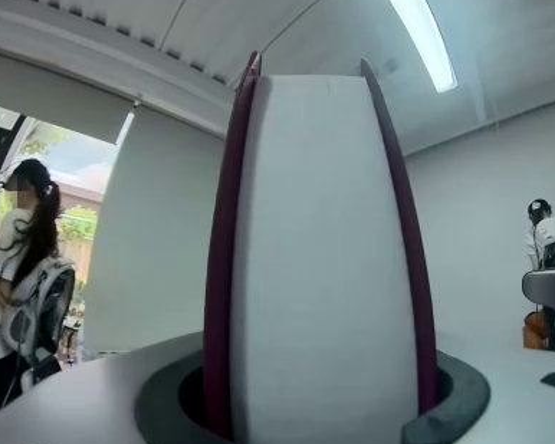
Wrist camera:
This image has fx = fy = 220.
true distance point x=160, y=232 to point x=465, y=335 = 2.97 m
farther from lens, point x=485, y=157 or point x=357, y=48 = Point x=485, y=157
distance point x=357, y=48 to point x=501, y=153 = 1.94 m
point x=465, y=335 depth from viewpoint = 1.56 m
